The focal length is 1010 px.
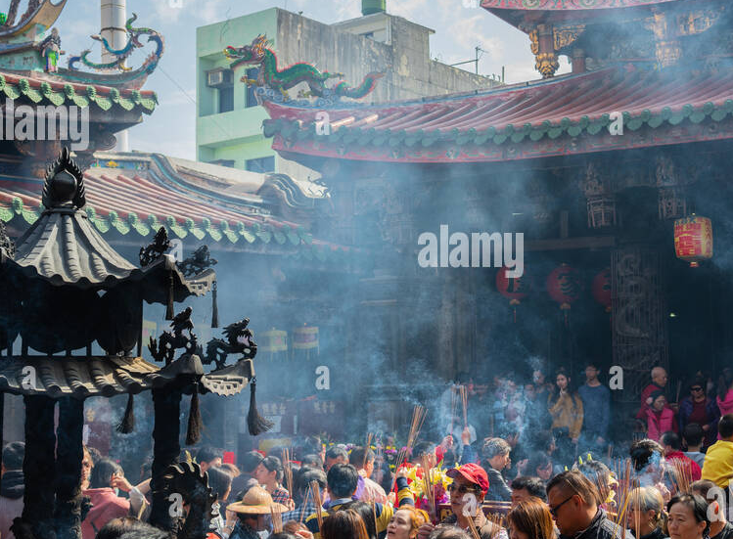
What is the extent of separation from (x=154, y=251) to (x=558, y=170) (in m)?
7.74

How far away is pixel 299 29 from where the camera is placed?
98.7ft

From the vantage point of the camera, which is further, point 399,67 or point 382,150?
point 399,67

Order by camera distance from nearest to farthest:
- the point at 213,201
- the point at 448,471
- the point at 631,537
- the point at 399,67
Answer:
the point at 631,537 → the point at 448,471 → the point at 213,201 → the point at 399,67

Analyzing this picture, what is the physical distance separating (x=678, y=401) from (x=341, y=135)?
5.26 metres

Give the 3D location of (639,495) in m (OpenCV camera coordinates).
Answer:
(1.38, 1.14, 4.98)

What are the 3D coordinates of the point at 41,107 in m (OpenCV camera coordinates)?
(-3.34, -1.68, 10.93)

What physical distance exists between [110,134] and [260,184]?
10.9ft

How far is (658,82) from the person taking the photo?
12.0 meters

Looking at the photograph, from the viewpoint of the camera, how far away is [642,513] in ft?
16.3

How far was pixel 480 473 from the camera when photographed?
595 cm

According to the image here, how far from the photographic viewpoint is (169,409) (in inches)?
193

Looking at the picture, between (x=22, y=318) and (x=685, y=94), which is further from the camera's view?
(x=685, y=94)

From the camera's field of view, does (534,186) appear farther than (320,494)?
Yes

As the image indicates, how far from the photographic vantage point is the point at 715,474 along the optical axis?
21.1 feet

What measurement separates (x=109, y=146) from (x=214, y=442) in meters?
3.62

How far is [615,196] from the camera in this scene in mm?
11504

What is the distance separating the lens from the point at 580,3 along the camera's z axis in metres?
12.4

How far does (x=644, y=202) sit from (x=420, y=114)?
309 cm

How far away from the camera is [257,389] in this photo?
1367 centimetres

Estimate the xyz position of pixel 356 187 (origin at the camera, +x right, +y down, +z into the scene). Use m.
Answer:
(-0.11, -1.04, 12.93)

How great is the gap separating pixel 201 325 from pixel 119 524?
8.28 m

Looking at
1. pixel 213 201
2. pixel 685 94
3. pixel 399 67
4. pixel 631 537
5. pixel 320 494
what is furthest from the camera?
pixel 399 67
